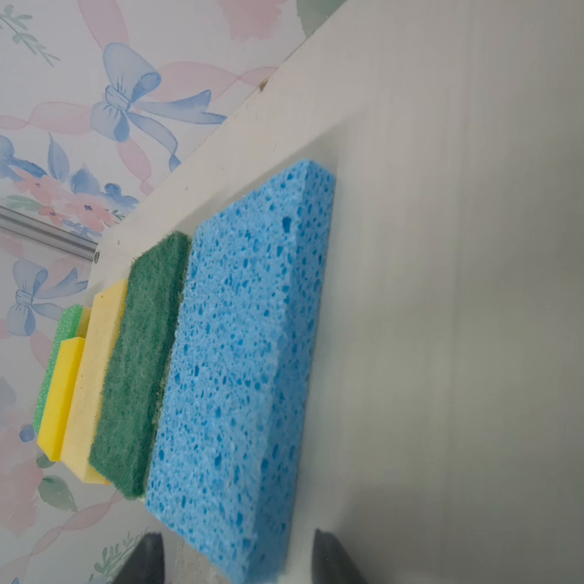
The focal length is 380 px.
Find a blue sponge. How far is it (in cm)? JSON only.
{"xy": [226, 451], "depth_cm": 12.2}
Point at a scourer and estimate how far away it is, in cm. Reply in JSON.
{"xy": [135, 370], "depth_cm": 19.0}
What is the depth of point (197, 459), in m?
0.136
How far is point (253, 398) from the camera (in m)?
0.118
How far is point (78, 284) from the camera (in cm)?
81.6
